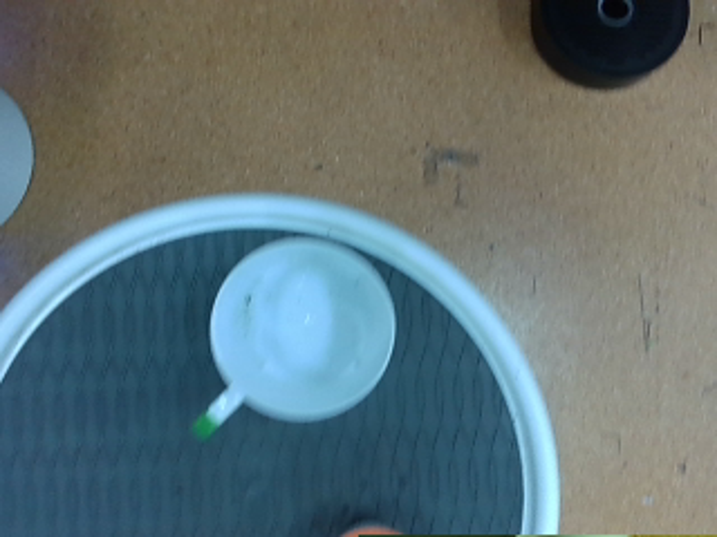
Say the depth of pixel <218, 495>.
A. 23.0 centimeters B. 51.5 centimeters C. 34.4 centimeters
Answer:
C.
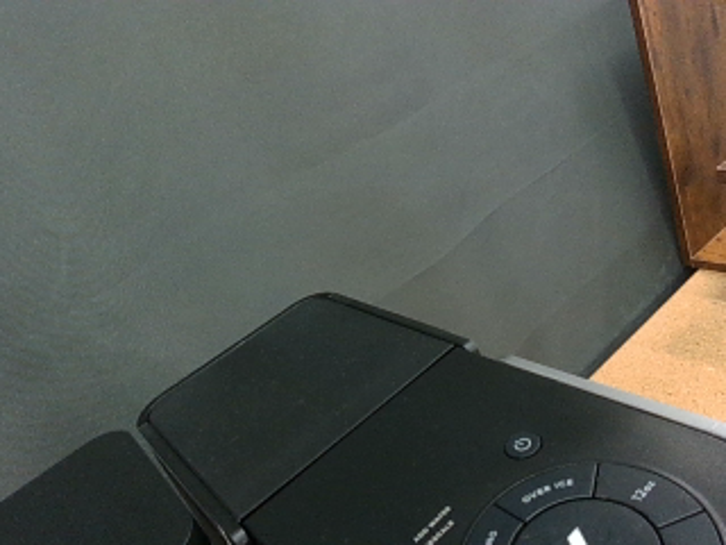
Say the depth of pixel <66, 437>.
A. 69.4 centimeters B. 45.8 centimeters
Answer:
B.
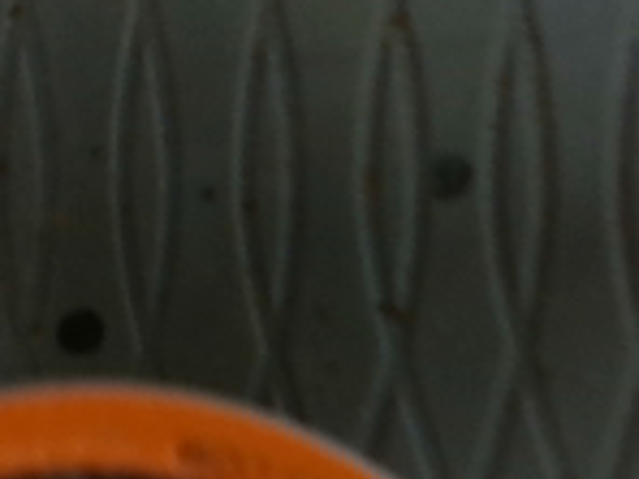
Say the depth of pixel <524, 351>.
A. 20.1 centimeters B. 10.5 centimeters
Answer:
B.
